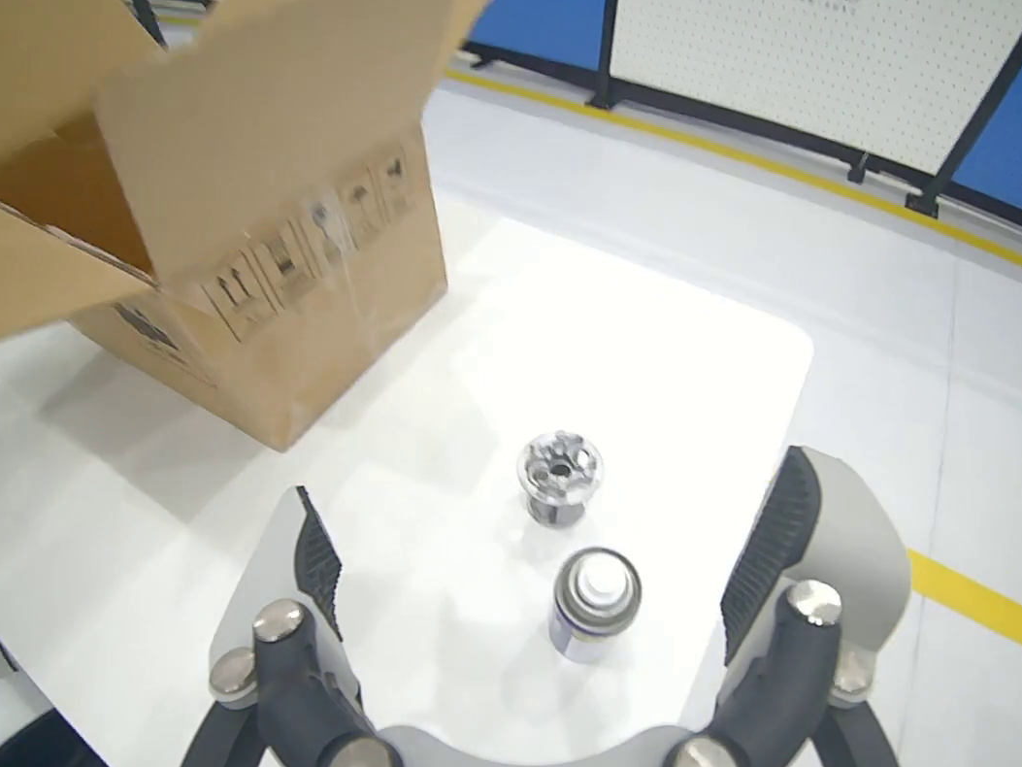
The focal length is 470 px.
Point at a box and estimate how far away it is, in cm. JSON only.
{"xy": [223, 208], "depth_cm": 23.8}
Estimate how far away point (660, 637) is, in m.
0.305
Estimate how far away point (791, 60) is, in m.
1.731
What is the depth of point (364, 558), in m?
0.327
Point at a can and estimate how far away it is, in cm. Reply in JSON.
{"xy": [598, 582], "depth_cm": 21.8}
